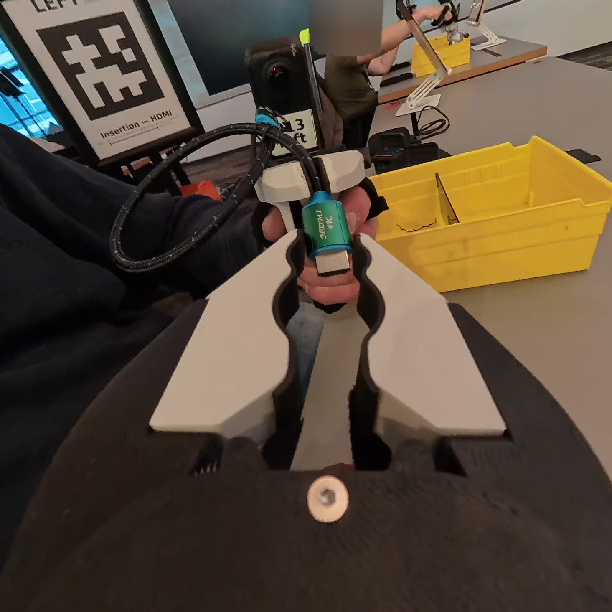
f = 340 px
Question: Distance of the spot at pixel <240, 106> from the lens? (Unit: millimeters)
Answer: 4216 mm

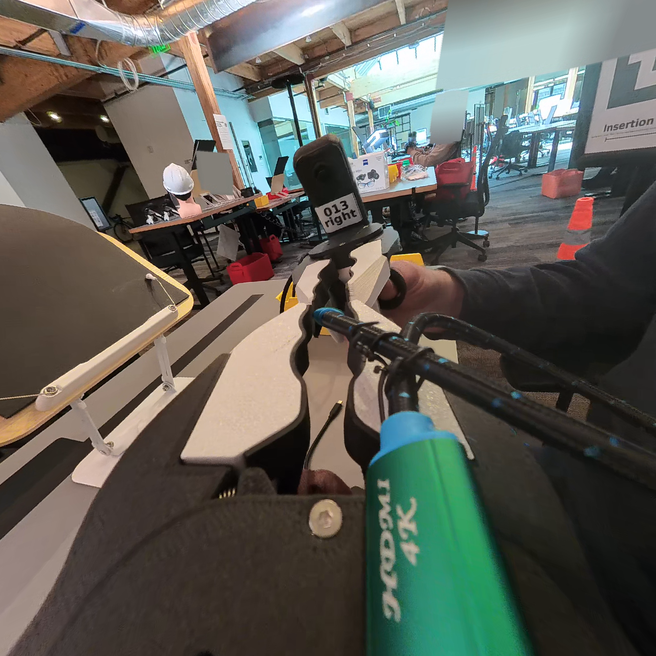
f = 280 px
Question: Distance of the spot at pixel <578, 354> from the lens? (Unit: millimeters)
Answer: 325 mm

